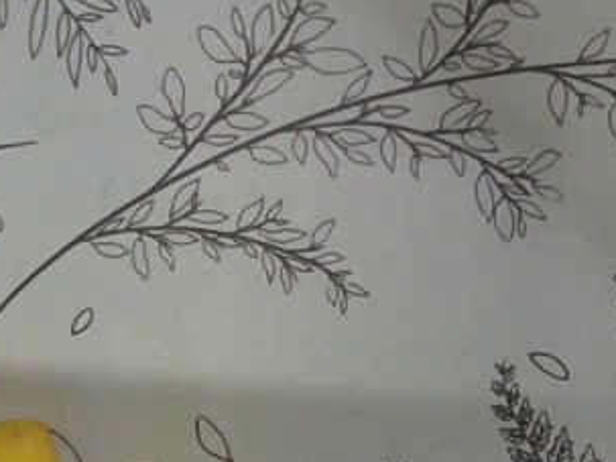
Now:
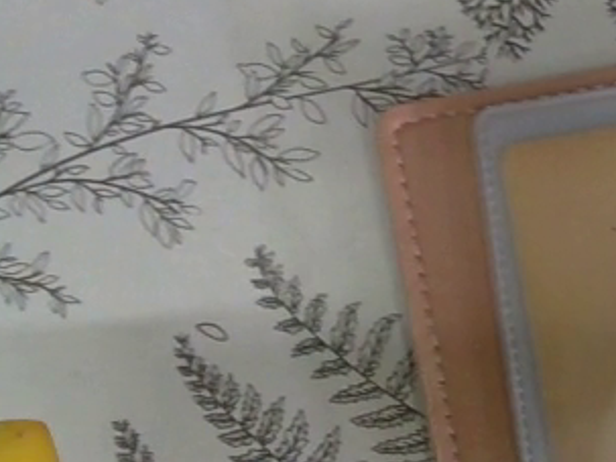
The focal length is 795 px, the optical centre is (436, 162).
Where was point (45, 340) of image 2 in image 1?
[314, 340]
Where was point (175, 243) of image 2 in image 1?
[518, 235]
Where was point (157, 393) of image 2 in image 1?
[458, 436]
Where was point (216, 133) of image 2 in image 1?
[602, 89]
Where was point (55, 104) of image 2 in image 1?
[376, 14]
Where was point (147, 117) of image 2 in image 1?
[505, 51]
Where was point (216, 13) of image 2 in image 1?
out of view
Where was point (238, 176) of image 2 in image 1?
out of view
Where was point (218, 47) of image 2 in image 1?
out of view
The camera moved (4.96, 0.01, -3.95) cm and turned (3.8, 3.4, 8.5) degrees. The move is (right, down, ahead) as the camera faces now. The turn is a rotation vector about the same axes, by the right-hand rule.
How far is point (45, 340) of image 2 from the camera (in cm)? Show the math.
In image 1: (314, 340)
Lens distortion: small
With the camera's turn undone = (314, 340) rotated by (-3.8, -3.4, -8.5) degrees = (295, 418)
Parallax in x = 295 − 45 = 250 px
Pixels from centre = 295 − 436 = -141 px
Depth = (focal length × move right − pixels from centre × move ahead) / parallax = (795 × 4.96 − (-141) × (-3.95)) / 250 = (3943.2 − 556.95) / 250 = 3386.25 / 250 = 13.5 cm
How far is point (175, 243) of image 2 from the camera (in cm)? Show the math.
In image 1: (518, 235)
Lens distortion: small
With the camera's turn undone = (518, 235) rotated by (-3.8, -3.4, -8.5) degrees = (485, 278)
Parallax in x = 485 − 175 = 310 px
Pixels from centre = 485 − 436 = 49 px
Depth = (focal length × move right − pixels from centre × move ahead) / parallax = (795 × 4.96 − 49 × (-3.95)) / 310 = (3943.2 − (-193.55)) / 310 = 4136.75 / 310 = 13.3 cm
